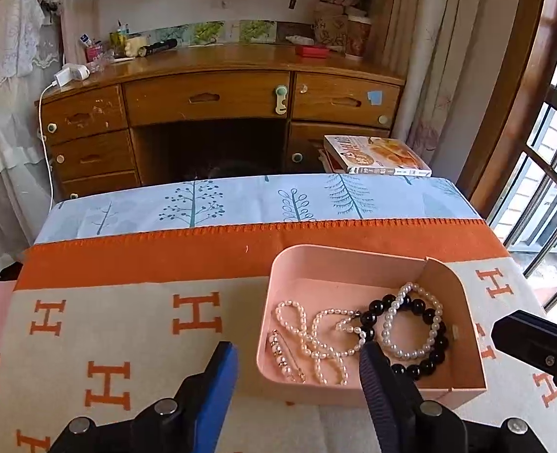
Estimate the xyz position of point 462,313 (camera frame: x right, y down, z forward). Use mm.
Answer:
(163, 72, 225)

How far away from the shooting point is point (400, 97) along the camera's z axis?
0.840m

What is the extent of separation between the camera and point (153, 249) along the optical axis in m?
0.321

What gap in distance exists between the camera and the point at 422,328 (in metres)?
0.255

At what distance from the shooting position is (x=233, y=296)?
0.279 meters

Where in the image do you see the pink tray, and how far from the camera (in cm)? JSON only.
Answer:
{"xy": [469, 378], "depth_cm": 18.8}

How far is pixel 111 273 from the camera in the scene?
0.957ft

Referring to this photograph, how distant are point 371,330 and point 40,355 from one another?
323mm

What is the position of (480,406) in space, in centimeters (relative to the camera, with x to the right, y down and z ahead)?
(18.4, 15.6, 19.3)

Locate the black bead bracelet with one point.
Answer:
[432, 358]

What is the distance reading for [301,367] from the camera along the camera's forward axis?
0.736 feet

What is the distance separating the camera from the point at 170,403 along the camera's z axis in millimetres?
72

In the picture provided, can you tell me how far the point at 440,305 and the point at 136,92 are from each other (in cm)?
91.4

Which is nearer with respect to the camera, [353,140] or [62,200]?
[353,140]

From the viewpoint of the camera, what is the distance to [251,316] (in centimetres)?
26.4

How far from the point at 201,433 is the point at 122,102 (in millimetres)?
954

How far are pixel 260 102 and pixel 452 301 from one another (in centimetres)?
77.1

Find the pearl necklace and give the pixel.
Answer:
[315, 337]

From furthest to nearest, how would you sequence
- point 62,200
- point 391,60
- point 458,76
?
point 62,200
point 391,60
point 458,76
